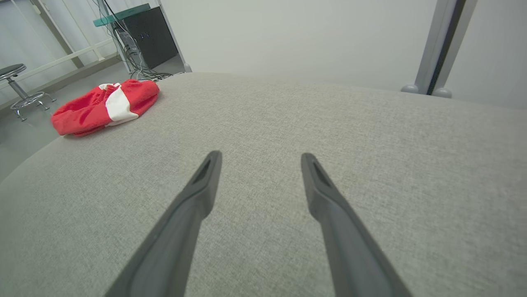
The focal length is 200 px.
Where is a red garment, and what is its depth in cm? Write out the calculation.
Location: (116, 102)
Edges: (53, 123), (158, 88)
Apparent span = √((158 − 53)² + (123 − 88)²) = 111 px
Physical span ≈ 21.0 cm
Depth = focal length × physical span ÷ apparent span = 200 × 21.0 ÷ 111 = 37.8 cm
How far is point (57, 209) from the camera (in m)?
0.23
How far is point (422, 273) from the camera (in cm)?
11.8
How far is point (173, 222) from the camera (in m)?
0.07
